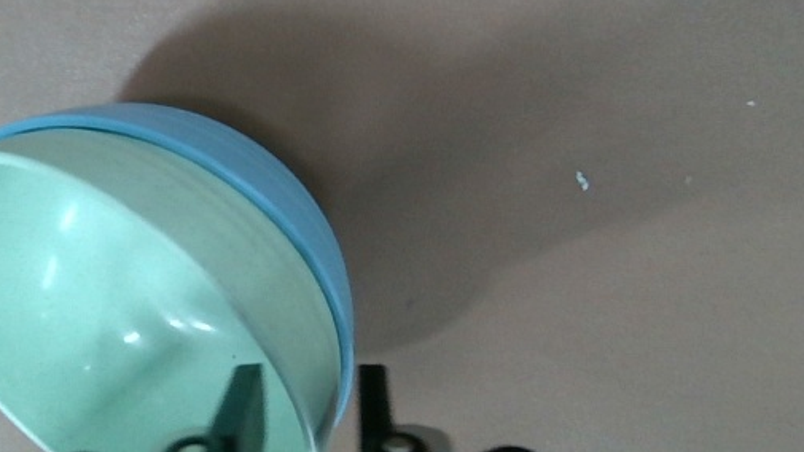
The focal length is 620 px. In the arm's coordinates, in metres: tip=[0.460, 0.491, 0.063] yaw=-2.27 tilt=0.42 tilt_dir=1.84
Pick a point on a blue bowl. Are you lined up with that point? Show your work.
Blue bowl: at (265, 190)
Where the gripper would land: (357, 274)
Offset right in the picture: about -0.014 m
Offset up in the picture: about 0.054 m
Picture right, in the arm's axes = (cos(yaw), sin(yaw)) = (cos(-2.27), sin(-2.27)) = (-0.644, -0.765)
Picture up, in the arm's axes = (-sin(yaw), cos(yaw)) = (0.765, -0.644)
Move = offset right * picture right + offset up * picture up = -0.014 * (-0.644, -0.765) + 0.054 * (0.765, -0.644) = (0.050, -0.024) m
Target = tip + move = (0.460, 0.491) + (0.050, -0.024) = (0.510, 0.467) m
Length of the move = sqrt(0.050^2 + (-0.024)^2) = 0.055 m
Lined up (within 0.02 m)? 0.055 >= 0.02, so no
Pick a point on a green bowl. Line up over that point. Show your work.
Green bowl: at (75, 268)
Where the gripper would land: (357, 274)
Offset right in the picture: about -0.095 m
Offset up in the picture: about 0.004 m
Picture right, in the arm's axes = (cos(yaw), sin(yaw)) = (cos(-2.27), sin(-2.27)) = (-0.644, -0.765)
Picture up, in the arm's axes = (-sin(yaw), cos(yaw)) = (0.765, -0.644)
Move = offset right * picture right + offset up * picture up = -0.095 * (-0.644, -0.765) + 0.004 * (0.765, -0.644) = (0.064, 0.070) m
Target = tip + move = (0.460, 0.491) + (0.064, 0.070) = (0.524, 0.561) m
Length of the move = sqrt(0.064^2 + 0.070^2) = 0.095 m
Already lined up (within 0.02 m)? 0.095 >= 0.02, so no
